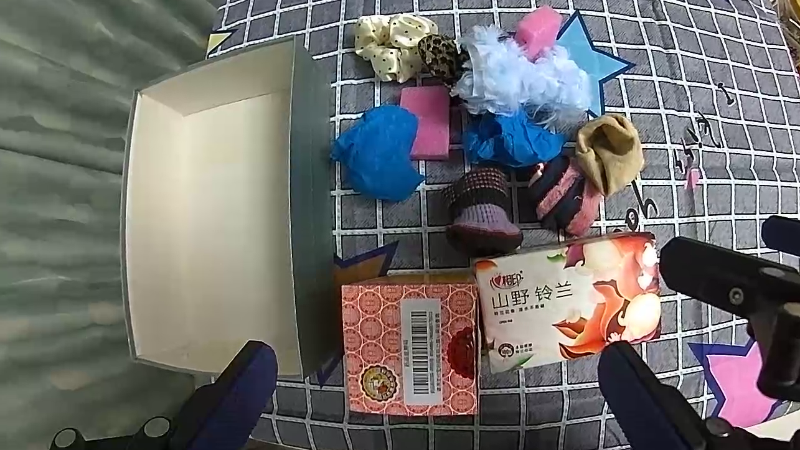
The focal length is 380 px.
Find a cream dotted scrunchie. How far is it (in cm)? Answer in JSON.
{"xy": [385, 44], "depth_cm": 34.1}
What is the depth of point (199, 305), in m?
0.366
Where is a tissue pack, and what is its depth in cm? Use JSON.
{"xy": [569, 302], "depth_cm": 27.8}
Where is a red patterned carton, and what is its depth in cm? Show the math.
Location: (408, 345)
Endpoints: (343, 346), (476, 343)
Size in pixels = sqrt((476 - 343)^2 + (346 - 343)^2) = 133 px
Actual size: about 7.5 cm
Distance from the camera = focal length * actual size / size in pixels = 380 * 7.5 / 133 = 21.4 cm
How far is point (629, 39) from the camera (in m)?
0.345
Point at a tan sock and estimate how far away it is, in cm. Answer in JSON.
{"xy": [610, 154], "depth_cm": 28.8}
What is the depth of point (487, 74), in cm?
26.9
